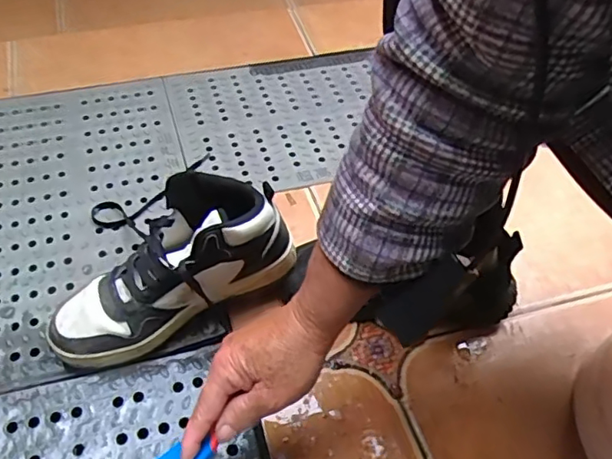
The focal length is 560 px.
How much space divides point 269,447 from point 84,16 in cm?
79.0

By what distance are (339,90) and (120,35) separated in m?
0.324

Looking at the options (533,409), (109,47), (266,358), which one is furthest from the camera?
(109,47)

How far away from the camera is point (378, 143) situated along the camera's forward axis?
33.4 centimetres

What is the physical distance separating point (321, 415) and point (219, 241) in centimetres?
20.7

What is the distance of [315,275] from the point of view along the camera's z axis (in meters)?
0.397

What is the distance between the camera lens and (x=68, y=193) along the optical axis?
0.669 meters

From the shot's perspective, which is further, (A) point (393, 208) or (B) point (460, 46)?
(A) point (393, 208)

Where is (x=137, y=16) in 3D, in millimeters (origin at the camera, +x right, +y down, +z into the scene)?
(-301, -381, 979)

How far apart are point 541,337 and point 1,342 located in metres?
0.582

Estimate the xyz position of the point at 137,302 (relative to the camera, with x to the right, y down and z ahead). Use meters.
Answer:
(-0.162, 0.071, 0.528)

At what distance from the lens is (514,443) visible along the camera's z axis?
561 millimetres

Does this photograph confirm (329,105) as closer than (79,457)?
No

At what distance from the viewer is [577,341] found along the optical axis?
63.2cm

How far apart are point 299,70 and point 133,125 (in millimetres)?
260

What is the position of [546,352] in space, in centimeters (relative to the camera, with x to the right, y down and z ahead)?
(26.1, 13.4, 62.4)

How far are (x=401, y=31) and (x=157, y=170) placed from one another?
47.1cm

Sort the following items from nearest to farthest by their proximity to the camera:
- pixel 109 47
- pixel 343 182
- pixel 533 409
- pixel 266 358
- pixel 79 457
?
1. pixel 343 182
2. pixel 266 358
3. pixel 79 457
4. pixel 533 409
5. pixel 109 47

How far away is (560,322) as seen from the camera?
645 millimetres

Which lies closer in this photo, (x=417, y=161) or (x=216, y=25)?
(x=417, y=161)

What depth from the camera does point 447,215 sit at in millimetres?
346

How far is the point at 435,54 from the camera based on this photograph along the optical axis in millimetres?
299

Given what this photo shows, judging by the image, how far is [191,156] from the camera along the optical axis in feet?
2.388
